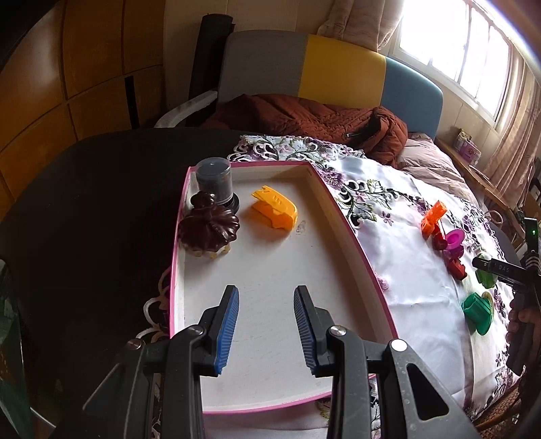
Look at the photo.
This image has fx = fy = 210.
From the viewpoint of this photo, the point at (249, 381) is 14.5 centimeters away.
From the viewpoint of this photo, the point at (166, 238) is 23.7 centimeters away.
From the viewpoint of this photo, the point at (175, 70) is 94.0 centimeters away.
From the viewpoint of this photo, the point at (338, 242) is 24.8 centimeters away.
